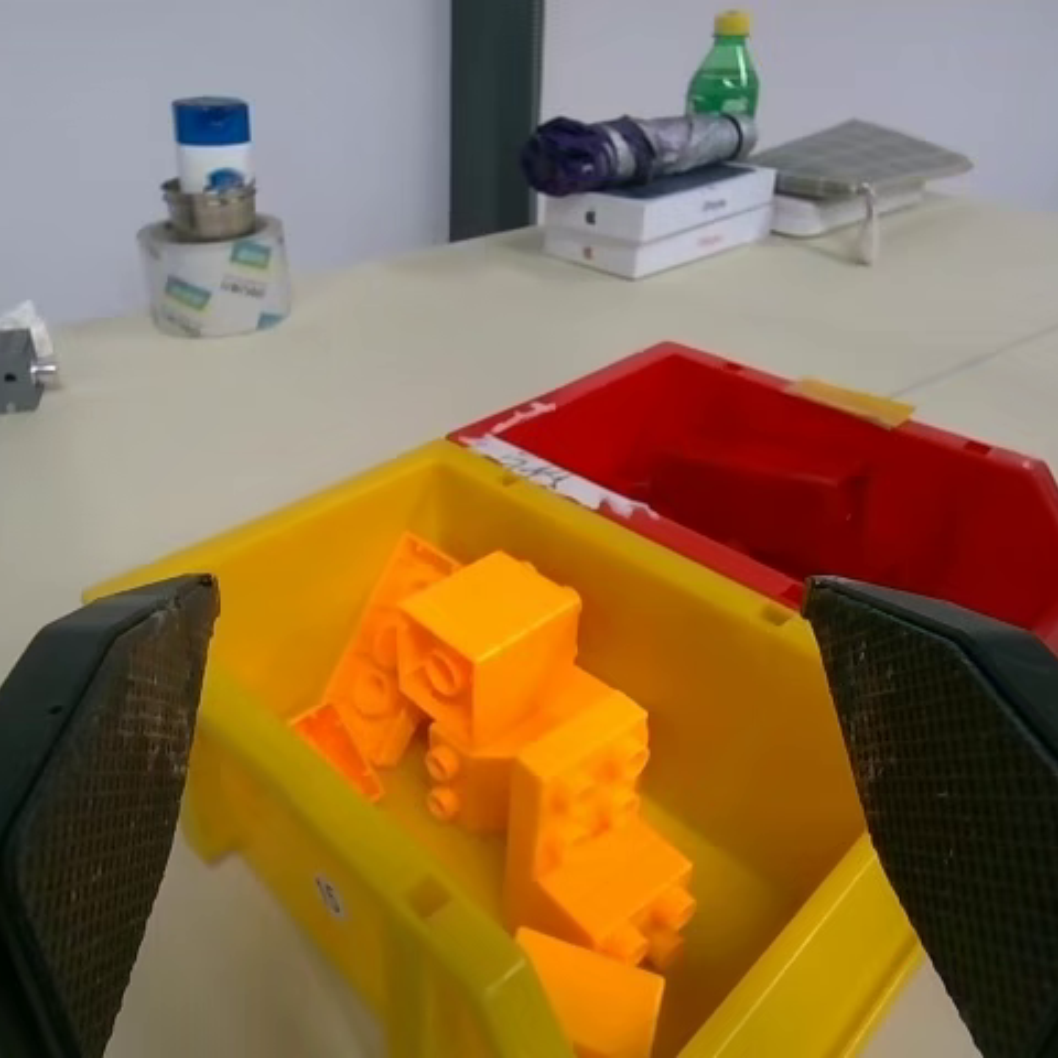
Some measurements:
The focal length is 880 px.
**Which side of the image has the small yellow-orange plastic toy brick at pixel (322, 717) in it, right or left?**
Left.

**Suppose a pointer is wrongly resting on the block at pixel (488, 638) instead of the small yellow-orange plastic toy brick at pixel (322, 717). To fix it, should it slide right or left in the picture?**
Left.

